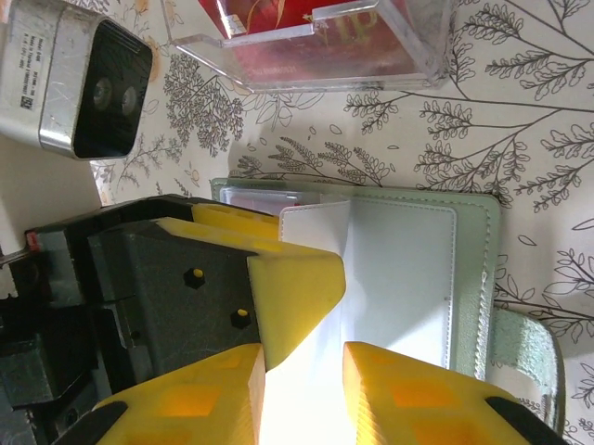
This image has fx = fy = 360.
**Question:** how far do I still have to push forward to be even with the open card holder at (408, 269)
Measure in centimeters.
**Answer:** 6.0 cm

**Question:** Right or left: which way to slide the gripper toward the open card holder at (408, 269)?
**Answer:** right

